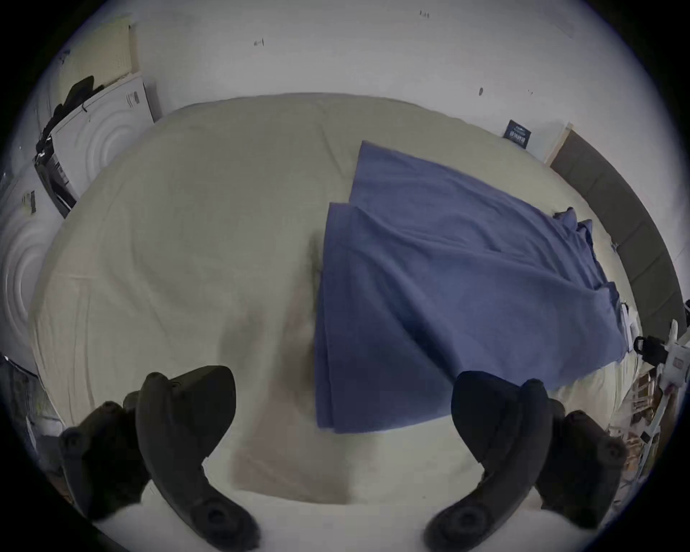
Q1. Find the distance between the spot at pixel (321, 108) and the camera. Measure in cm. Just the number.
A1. 41.0

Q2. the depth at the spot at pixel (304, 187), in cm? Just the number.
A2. 21.5

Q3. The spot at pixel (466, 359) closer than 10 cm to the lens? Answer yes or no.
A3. no

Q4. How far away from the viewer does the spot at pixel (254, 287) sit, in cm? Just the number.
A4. 15.1

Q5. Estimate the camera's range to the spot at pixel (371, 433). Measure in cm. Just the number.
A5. 10.6

